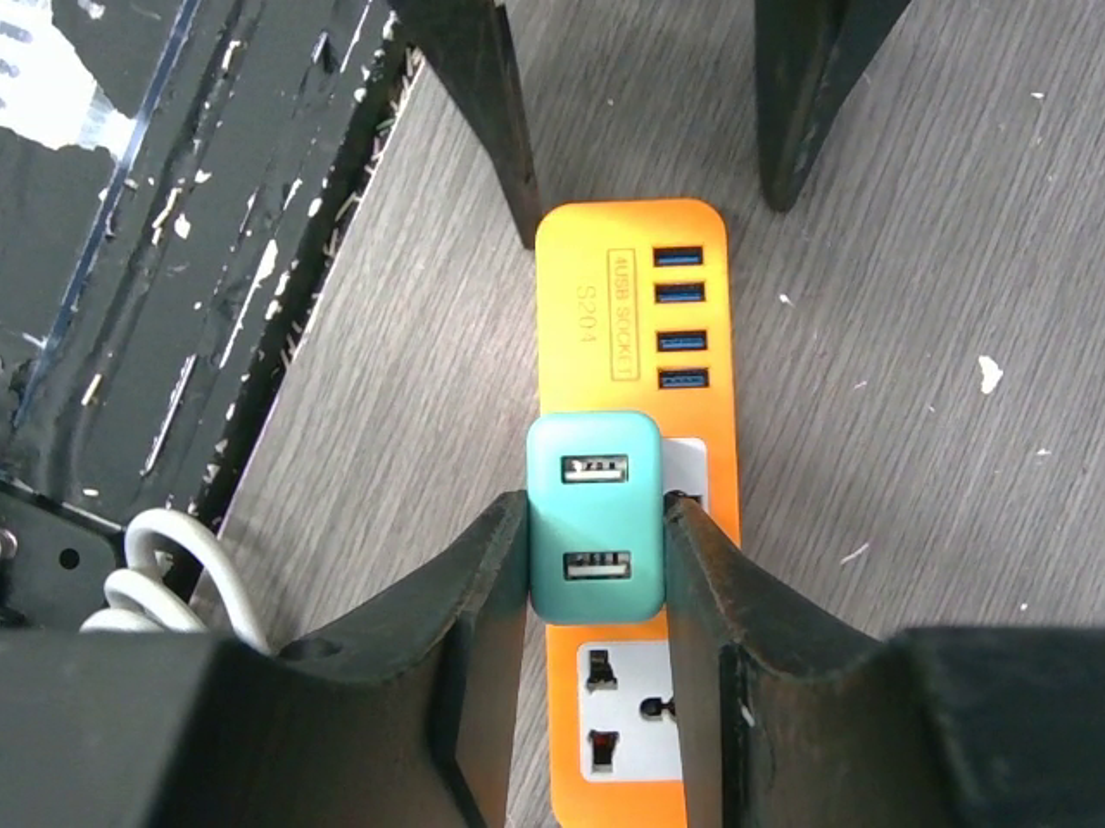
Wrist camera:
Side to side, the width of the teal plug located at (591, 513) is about 2.4 centimetres.
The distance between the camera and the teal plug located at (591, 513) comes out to 13.3 centimetres.
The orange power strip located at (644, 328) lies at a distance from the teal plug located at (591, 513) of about 6.4 centimetres.
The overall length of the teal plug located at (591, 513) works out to 3.8 centimetres.
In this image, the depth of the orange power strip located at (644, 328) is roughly 18.3 centimetres.
